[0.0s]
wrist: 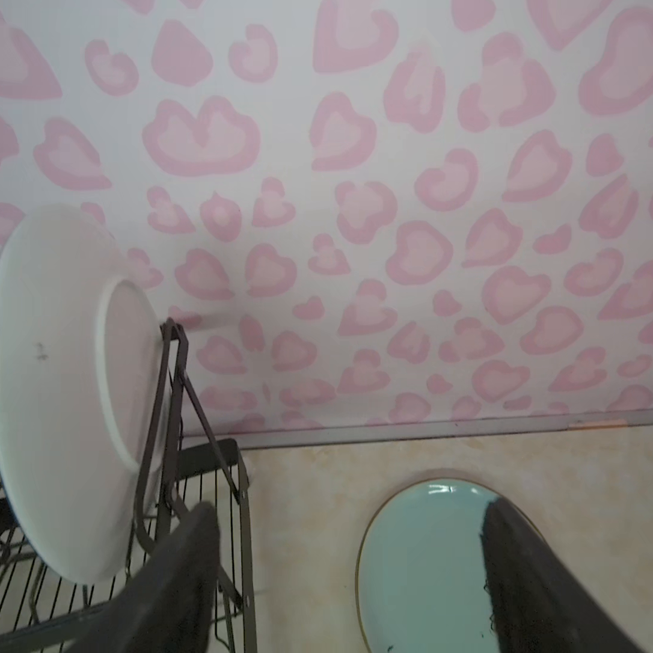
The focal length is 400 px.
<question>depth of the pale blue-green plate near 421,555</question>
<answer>0.429 metres.</answer>
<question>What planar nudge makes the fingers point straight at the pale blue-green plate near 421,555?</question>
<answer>0.080 metres to the right / 0.335 metres down.</answer>
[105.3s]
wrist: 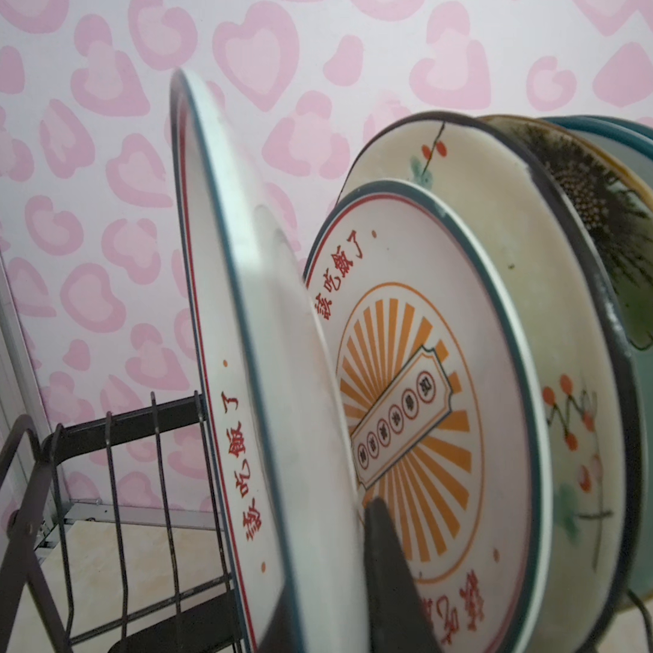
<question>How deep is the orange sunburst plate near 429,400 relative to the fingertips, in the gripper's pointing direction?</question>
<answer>0.050 metres.</answer>
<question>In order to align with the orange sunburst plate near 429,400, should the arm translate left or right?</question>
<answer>Right.</answer>
